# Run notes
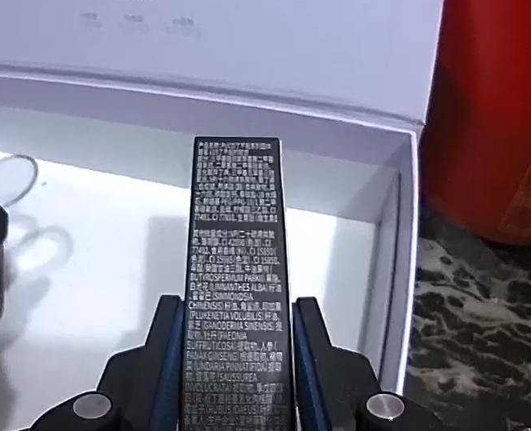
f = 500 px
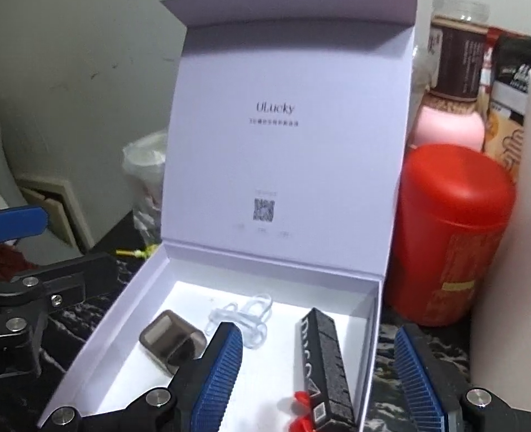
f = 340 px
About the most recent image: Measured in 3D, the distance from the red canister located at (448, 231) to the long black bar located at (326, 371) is 0.137 m.
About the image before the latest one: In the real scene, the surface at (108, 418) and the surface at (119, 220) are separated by 0.149 m, point to point.
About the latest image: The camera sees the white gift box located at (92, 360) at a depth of 0.248 m.
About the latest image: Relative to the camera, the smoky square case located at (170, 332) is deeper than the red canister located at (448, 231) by 0.049 m.
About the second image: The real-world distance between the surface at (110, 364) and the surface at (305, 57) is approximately 0.323 m.
